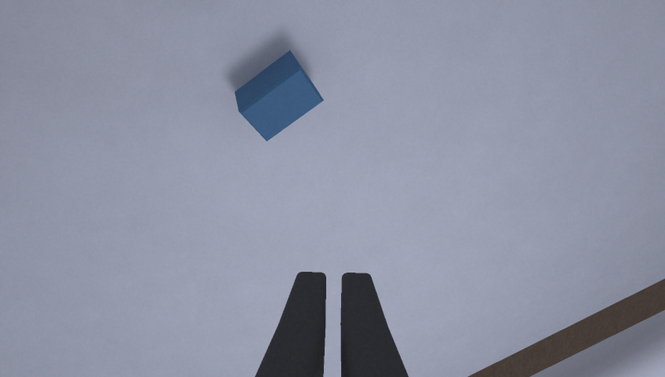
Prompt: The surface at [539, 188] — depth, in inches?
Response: 12.4

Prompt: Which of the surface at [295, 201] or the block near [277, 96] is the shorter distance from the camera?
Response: block near [277, 96]

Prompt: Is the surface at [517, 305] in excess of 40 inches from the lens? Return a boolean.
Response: false

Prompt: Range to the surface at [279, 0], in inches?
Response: 6.4

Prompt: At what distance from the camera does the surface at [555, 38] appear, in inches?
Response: 8.7

